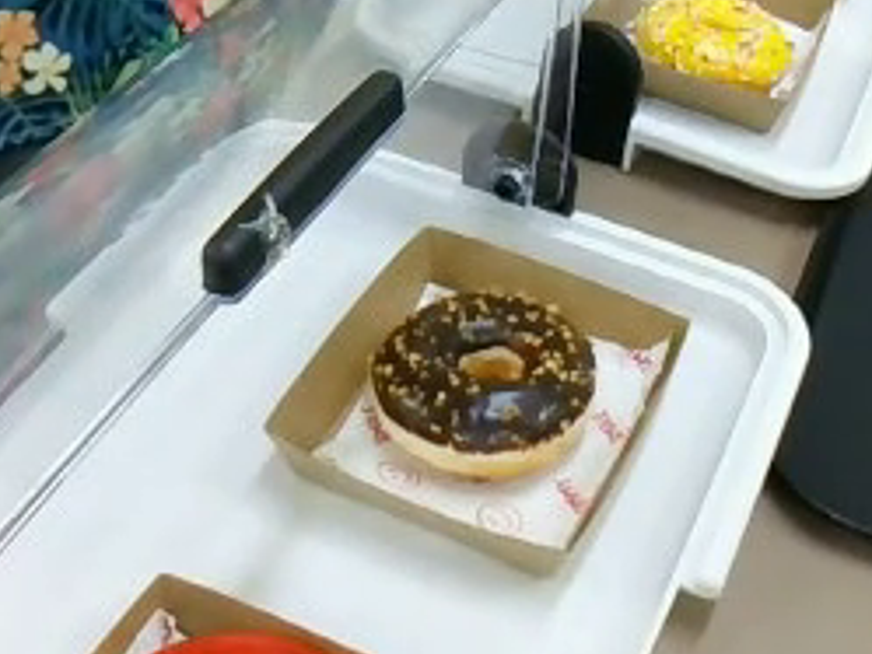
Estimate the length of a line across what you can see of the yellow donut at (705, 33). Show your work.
Real size ~ 9.4 cm
Opposite edges: (639, 19), (793, 52)
Apparent size = sqrt((793 - 639)**2 + (52 - 19)**2) = 157 px
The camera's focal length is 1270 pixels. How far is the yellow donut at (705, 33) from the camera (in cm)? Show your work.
Depth = focal length * real size / apparent size = 1270 * 9.4 / 157 = 76.0 cm
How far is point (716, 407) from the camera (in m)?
0.548
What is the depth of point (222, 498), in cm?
49.5
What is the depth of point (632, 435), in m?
0.520
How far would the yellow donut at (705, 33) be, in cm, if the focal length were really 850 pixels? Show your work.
Depth = focal length * real size / apparent size = 850 * 9.4 / 157 = 50.9 cm
